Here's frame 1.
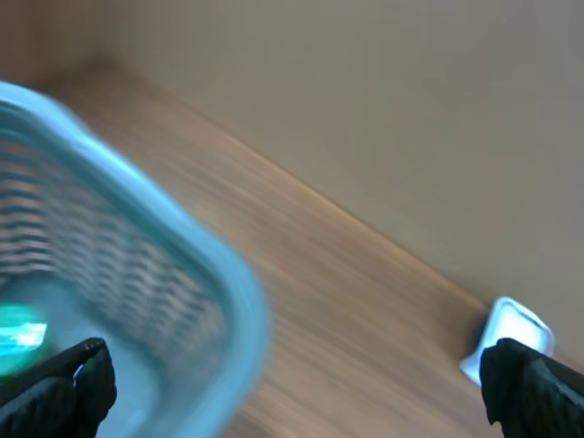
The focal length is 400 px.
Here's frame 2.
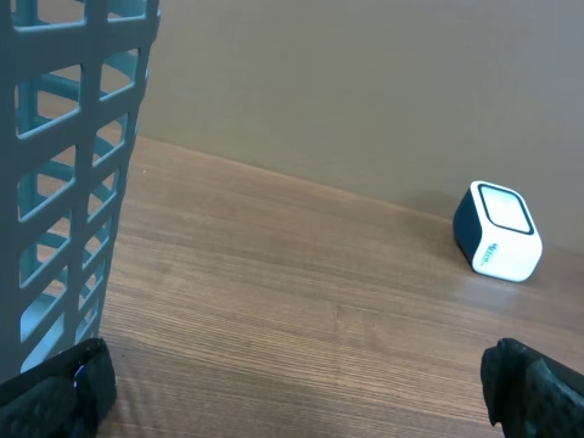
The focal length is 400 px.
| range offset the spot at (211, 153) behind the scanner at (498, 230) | 11.7 cm |
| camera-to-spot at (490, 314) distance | 44.1 cm |
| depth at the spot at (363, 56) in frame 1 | 51.8 cm |
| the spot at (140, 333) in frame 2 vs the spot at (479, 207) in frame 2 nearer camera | The spot at (140, 333) in frame 2 |
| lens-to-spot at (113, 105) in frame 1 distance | 68.5 cm |
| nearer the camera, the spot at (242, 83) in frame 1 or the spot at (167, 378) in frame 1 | The spot at (167, 378) in frame 1 |
